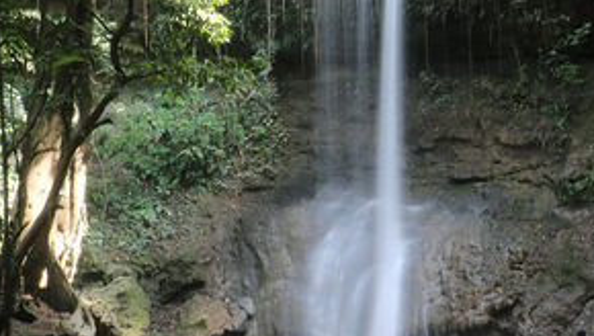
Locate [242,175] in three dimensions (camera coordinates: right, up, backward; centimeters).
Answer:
(-129, -18, -1998)

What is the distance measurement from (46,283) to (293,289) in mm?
7100

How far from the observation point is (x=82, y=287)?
15.1 metres

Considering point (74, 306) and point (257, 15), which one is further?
point (257, 15)

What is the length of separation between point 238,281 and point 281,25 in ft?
23.7

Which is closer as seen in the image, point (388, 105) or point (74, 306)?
point (74, 306)

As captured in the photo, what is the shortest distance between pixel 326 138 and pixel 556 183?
20.0 ft

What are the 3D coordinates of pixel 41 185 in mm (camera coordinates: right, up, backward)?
(-3278, -234, -10994)

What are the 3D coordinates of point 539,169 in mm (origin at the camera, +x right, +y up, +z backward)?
(5227, -16, -16771)

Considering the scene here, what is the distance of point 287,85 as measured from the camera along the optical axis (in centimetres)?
2147

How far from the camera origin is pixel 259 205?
19098 millimetres

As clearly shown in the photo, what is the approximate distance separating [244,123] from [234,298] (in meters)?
5.25

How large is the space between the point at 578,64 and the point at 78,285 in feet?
38.0

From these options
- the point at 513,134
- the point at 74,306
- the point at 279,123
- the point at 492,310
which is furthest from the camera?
the point at 279,123

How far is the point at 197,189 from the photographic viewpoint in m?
19.7

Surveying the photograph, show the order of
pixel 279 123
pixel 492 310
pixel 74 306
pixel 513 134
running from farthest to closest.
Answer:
pixel 279 123 > pixel 513 134 > pixel 492 310 > pixel 74 306

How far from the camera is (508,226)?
16.0 metres

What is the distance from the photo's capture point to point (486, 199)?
16.9 metres

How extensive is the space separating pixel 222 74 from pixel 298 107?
45.8ft

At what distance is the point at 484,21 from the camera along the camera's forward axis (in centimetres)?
1879

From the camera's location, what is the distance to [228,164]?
793 inches

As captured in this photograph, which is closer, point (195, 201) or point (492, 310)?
point (492, 310)

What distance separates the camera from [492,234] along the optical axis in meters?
15.9
